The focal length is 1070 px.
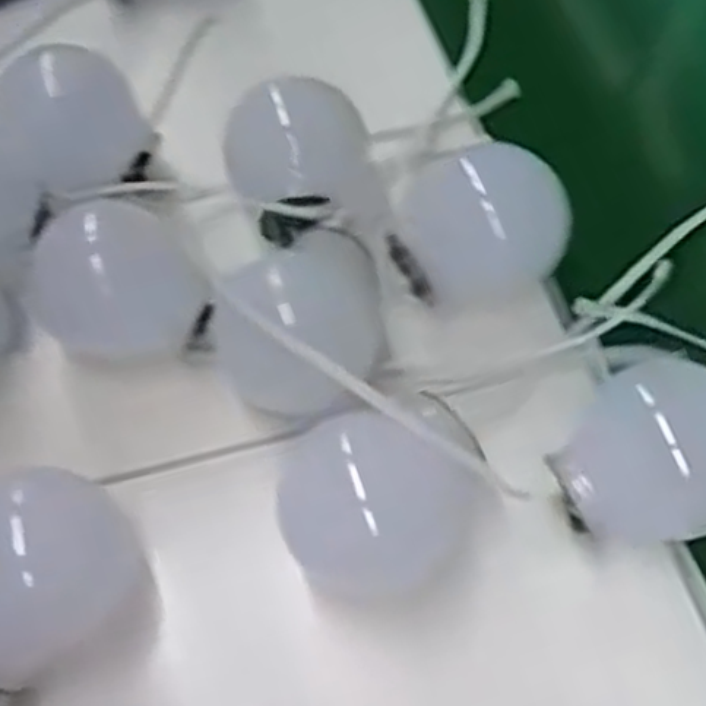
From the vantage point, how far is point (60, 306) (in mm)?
408

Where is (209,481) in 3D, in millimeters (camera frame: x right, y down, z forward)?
(-54, 49, 409)

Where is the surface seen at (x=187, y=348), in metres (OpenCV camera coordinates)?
(-0.064, -0.002, 0.418)

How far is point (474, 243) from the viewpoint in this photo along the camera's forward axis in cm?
43.4

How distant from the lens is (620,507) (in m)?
0.365

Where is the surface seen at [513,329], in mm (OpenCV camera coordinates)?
(65, -9, 432)

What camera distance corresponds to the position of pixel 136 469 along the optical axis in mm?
407

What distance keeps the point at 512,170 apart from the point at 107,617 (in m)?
0.228

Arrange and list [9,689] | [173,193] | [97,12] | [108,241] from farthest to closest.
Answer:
[97,12] → [173,193] → [108,241] → [9,689]

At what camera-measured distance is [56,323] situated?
1.349 feet

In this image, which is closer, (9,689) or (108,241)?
(9,689)

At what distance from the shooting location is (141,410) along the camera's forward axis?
0.413 m

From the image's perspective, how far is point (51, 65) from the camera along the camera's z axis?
17.38 inches

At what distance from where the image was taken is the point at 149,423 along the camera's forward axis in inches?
16.24

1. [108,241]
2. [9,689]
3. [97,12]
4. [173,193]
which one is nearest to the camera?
[9,689]

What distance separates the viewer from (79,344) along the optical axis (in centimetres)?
41.3

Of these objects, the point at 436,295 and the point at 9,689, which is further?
the point at 436,295

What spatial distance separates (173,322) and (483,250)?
12.7 centimetres

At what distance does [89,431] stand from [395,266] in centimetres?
13.4

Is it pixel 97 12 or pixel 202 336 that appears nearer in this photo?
pixel 202 336

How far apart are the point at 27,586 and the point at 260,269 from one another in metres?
0.133

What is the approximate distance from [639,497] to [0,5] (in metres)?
0.406

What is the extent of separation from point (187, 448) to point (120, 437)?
1.02 inches
